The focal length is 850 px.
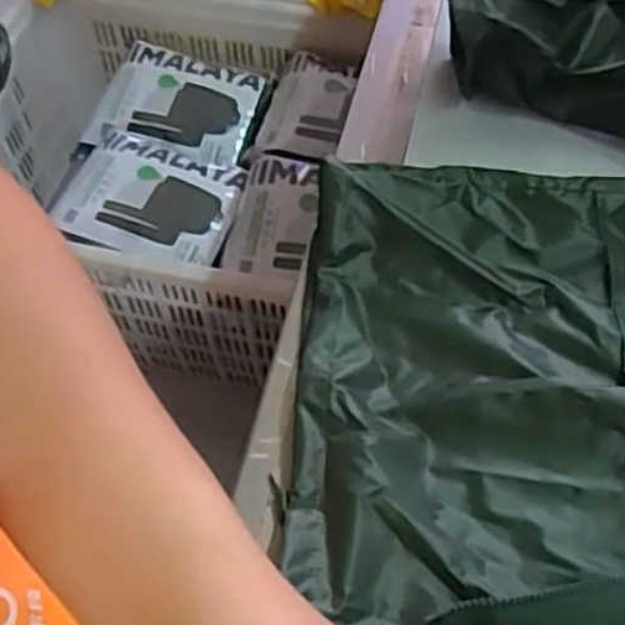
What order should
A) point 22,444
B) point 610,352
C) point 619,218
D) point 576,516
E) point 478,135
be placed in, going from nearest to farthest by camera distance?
point 22,444 < point 576,516 < point 610,352 < point 619,218 < point 478,135

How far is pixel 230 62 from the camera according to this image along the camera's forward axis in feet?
4.655

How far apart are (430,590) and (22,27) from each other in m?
1.295

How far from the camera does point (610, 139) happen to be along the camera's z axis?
0.597 metres

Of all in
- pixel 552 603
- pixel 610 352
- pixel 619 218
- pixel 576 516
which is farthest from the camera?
pixel 619 218

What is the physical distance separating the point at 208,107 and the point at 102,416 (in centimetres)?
117.2

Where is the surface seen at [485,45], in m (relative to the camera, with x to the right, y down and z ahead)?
(0.112, -0.173, 0.546)

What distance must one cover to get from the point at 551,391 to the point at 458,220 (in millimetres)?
137

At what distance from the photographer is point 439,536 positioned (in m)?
0.438

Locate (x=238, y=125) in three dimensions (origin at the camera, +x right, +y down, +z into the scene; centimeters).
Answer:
(-11.9, -30.0, 136.0)

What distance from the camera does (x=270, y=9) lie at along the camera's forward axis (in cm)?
136.4

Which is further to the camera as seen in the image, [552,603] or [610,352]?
[610,352]

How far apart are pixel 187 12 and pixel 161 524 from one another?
128.7 cm

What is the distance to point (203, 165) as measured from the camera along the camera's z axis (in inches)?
51.08

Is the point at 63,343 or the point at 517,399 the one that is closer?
the point at 63,343

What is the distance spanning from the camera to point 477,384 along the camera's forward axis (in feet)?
1.603

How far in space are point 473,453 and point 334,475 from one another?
0.257 ft

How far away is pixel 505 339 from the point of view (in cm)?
50.9

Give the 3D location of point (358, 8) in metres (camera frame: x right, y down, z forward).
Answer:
(0.073, -0.487, 1.351)

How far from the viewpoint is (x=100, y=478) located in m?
0.256

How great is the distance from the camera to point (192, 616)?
0.743 ft

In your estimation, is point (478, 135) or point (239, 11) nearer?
point (478, 135)

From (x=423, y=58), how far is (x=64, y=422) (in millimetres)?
499
